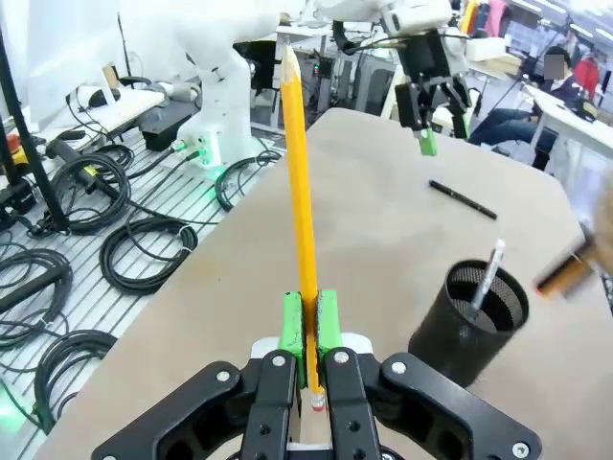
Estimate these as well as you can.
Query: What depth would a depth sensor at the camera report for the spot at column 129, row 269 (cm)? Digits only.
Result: 52.5
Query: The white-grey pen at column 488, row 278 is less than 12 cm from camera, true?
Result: no
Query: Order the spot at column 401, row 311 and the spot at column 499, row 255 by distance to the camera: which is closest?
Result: spot at column 499, row 255
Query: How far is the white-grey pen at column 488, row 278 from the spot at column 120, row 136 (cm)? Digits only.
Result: 94.5
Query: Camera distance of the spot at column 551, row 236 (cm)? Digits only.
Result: 49.5
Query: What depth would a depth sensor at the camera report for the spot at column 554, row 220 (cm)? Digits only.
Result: 53.5
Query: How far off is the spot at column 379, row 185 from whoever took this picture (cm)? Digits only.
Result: 54.1
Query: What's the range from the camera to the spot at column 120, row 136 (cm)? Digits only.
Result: 84.6
